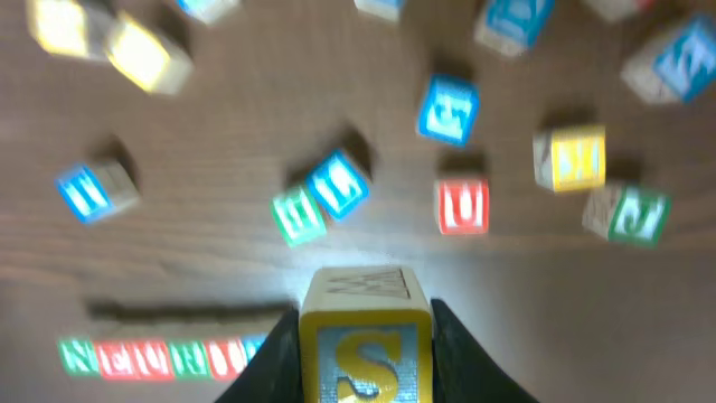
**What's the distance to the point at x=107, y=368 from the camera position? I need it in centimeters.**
The depth is 28.1 centimeters.

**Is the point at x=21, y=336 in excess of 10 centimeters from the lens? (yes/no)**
yes

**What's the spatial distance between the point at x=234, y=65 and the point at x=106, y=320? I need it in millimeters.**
approx 241 millimeters

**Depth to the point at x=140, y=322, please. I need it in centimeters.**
The camera is 30.5 centimeters from the point at x=140, y=322.

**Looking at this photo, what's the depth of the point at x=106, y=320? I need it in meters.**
The depth is 0.307 meters.

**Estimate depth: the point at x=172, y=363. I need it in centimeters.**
About 27.4 centimeters.

